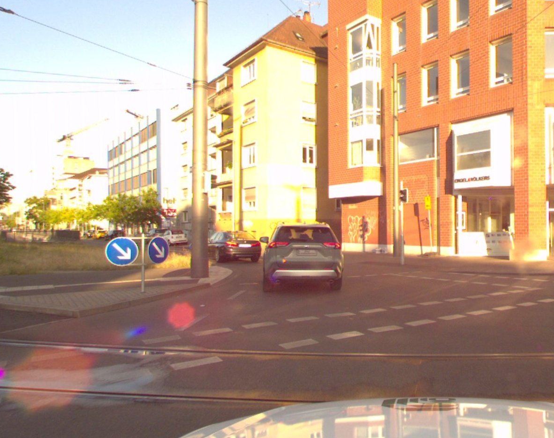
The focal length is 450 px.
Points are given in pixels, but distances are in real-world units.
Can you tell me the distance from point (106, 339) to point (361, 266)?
12.5 metres

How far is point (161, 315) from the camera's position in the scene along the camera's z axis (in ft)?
28.1

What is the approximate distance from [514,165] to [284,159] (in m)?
20.2

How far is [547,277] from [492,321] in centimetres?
730

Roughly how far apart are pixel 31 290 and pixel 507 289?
11.3 m

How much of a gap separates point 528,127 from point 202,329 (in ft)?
51.9

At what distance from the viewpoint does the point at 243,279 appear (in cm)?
1388

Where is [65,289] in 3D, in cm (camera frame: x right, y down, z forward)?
(-483, 169, 1299)

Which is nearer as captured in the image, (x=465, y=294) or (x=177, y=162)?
(x=465, y=294)

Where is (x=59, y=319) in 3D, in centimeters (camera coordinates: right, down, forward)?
(-332, 162, 869)

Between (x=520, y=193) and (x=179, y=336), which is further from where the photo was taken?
(x=520, y=193)

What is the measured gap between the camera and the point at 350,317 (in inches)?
291

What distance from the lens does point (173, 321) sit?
8.01 meters

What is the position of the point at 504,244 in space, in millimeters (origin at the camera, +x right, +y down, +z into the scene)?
(10790, 1221, 19793)

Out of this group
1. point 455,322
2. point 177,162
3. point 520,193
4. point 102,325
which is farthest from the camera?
point 177,162

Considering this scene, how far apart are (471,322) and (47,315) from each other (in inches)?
282

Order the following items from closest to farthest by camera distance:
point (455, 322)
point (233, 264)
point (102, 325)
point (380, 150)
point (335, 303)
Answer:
point (455, 322), point (102, 325), point (335, 303), point (233, 264), point (380, 150)

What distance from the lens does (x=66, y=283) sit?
1427cm

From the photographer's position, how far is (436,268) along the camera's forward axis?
16501mm

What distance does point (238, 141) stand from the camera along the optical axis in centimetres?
3938

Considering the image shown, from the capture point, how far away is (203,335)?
22.5 feet

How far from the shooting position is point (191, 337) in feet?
22.2

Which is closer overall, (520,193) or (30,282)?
(30,282)
